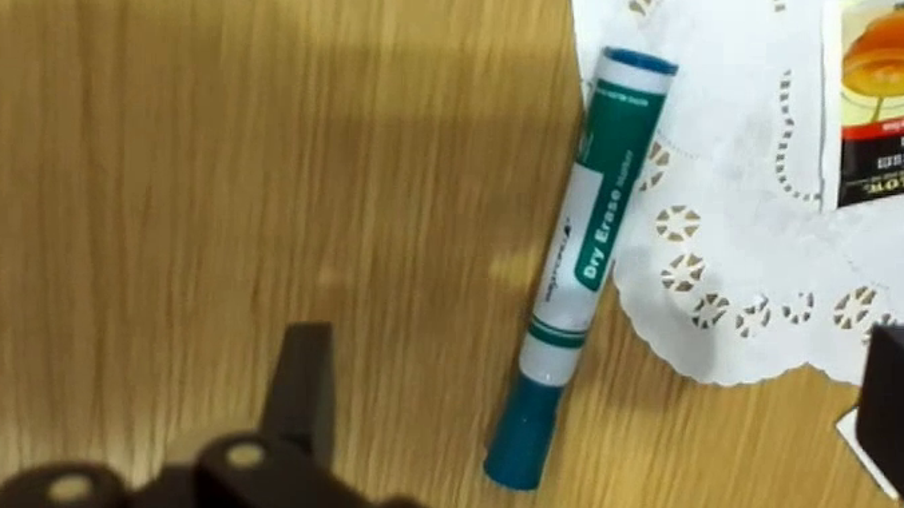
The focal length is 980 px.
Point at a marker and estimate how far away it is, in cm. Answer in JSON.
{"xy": [583, 261], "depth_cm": 25.5}
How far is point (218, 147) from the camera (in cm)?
24.8
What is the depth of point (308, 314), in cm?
26.9
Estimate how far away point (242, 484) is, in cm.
10.9
